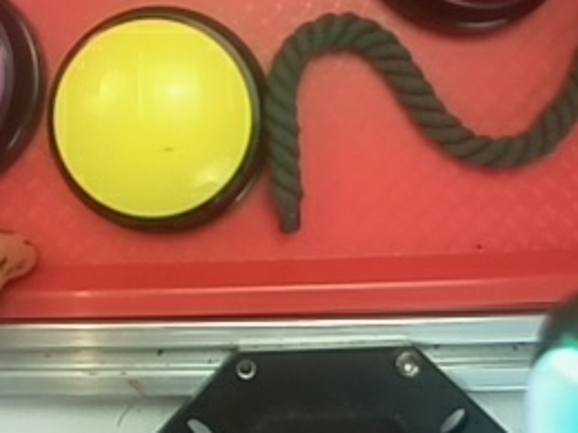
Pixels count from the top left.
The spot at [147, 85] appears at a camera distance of 253 millimetres.
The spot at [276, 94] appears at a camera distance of 273 millimetres.
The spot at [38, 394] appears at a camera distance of 288 millimetres.
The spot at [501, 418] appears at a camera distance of 293 millimetres.
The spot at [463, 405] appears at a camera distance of 280 millimetres.
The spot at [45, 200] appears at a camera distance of 291 millimetres.
